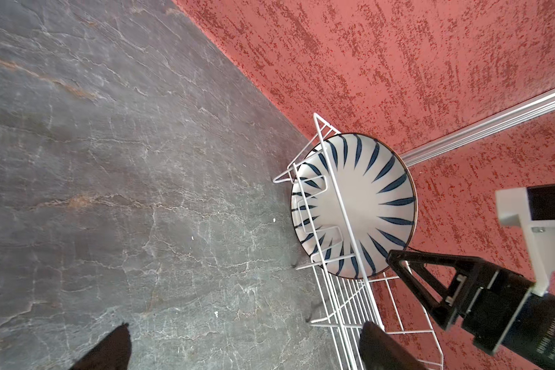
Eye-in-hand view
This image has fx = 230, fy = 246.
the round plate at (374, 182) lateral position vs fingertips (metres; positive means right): 0.180
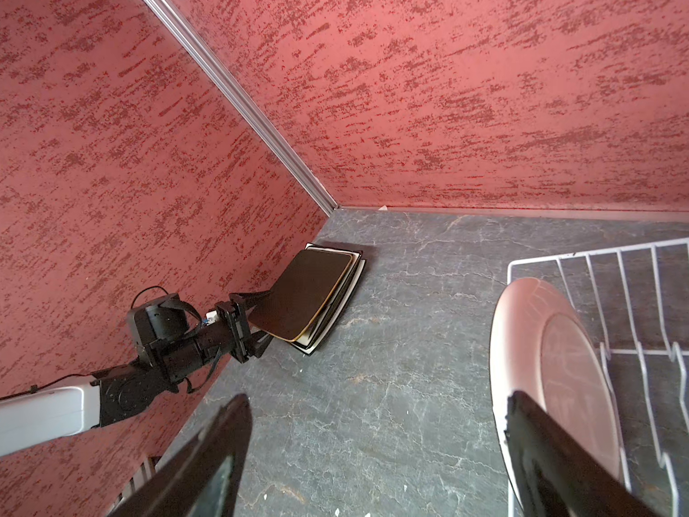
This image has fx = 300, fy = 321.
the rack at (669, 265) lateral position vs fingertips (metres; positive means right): 0.358
